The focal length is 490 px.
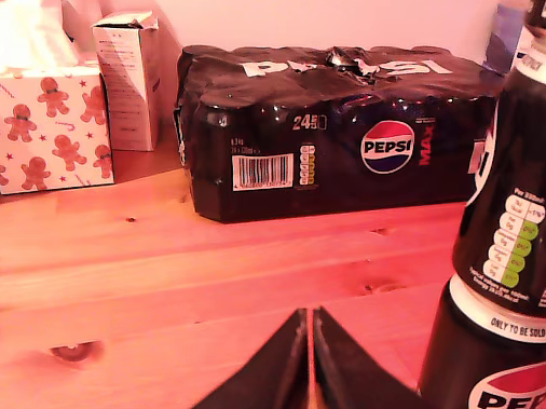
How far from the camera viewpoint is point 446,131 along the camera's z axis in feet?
1.67

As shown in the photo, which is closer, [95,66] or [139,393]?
[139,393]

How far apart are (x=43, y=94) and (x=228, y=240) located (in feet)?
0.76

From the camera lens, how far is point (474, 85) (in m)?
0.55

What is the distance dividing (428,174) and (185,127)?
0.27 m

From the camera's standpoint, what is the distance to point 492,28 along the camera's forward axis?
760mm

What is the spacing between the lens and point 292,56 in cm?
63.1

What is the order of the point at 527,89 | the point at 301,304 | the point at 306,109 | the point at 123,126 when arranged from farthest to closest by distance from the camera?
the point at 123,126 → the point at 306,109 → the point at 301,304 → the point at 527,89

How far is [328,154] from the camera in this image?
1.598 ft

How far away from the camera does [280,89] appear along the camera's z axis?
498 mm

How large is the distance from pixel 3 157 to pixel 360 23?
1.640ft

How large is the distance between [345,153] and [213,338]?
232 millimetres

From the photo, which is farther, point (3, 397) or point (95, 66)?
point (95, 66)

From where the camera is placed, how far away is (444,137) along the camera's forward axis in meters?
0.51

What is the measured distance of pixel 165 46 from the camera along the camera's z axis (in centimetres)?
67.7

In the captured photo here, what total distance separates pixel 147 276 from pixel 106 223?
10.2 cm

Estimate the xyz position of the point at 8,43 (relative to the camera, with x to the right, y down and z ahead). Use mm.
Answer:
(-261, -158, 499)

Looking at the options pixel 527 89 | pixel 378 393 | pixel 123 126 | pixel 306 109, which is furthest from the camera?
pixel 123 126

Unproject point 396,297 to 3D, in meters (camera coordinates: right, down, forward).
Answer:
(0.104, 0.078, 0.404)

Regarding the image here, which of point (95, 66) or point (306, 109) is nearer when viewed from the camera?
point (306, 109)

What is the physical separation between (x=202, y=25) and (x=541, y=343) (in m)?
0.59

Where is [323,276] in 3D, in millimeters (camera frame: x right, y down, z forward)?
(44, 64, 425)

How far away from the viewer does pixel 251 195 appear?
0.48 metres
